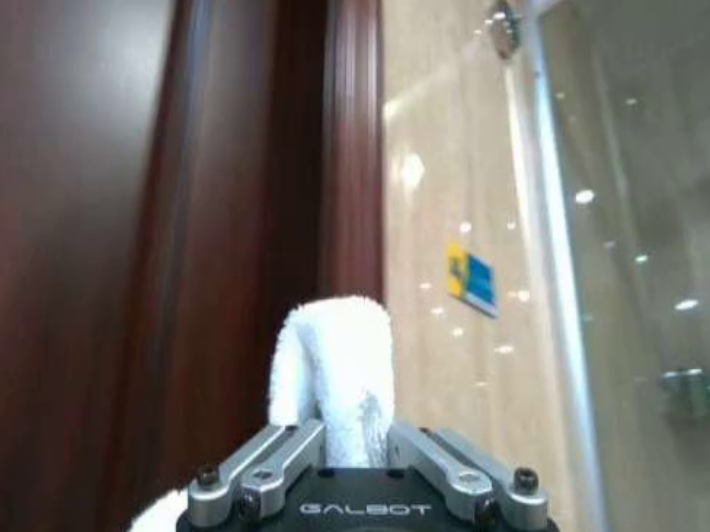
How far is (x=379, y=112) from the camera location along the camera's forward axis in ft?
1.867

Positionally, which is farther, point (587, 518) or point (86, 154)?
point (587, 518)

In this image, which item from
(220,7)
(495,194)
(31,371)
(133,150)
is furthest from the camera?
(495,194)

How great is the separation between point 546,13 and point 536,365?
0.616m

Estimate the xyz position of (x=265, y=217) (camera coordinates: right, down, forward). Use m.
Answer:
(-0.108, -0.044, 0.564)

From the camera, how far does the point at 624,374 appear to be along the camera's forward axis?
0.814 metres

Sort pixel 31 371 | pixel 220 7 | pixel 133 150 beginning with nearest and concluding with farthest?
pixel 31 371
pixel 133 150
pixel 220 7

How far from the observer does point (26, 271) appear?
39.2cm

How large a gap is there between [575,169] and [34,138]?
0.876 m

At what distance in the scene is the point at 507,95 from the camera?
0.848 metres

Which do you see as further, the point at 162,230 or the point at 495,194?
the point at 495,194

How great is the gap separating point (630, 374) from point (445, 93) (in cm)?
47.0

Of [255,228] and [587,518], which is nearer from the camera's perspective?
[255,228]

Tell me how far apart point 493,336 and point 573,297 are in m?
0.261

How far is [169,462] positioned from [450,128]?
50.3 cm

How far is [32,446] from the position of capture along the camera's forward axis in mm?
369

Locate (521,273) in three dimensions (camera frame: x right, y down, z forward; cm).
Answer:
(25.2, 0.9, 73.8)

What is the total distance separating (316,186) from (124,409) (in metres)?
0.269

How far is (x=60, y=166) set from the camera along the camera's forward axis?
0.428m

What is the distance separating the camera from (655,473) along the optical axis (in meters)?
0.771

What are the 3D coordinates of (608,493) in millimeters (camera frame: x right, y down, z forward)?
(385, 260, 747)

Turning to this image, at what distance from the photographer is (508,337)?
26.47 inches

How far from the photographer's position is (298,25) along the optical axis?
65.1 cm
